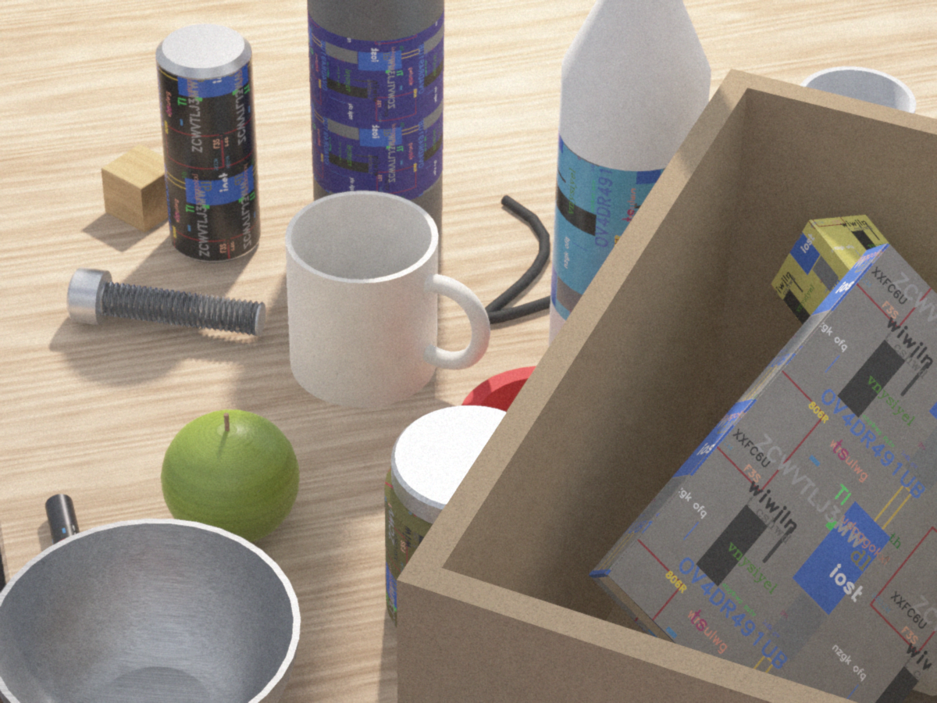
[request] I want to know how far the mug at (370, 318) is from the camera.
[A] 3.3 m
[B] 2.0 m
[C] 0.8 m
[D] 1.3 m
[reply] D
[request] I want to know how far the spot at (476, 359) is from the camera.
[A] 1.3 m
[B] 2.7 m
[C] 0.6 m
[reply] A
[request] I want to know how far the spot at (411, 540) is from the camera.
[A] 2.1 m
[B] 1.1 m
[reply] B
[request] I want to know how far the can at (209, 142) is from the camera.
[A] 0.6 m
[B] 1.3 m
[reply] B
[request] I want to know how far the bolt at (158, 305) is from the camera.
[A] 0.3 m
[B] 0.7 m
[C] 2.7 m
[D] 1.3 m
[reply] D
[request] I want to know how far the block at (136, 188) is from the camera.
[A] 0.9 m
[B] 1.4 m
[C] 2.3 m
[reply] B
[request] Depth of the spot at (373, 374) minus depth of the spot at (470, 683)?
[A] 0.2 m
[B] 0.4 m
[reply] B
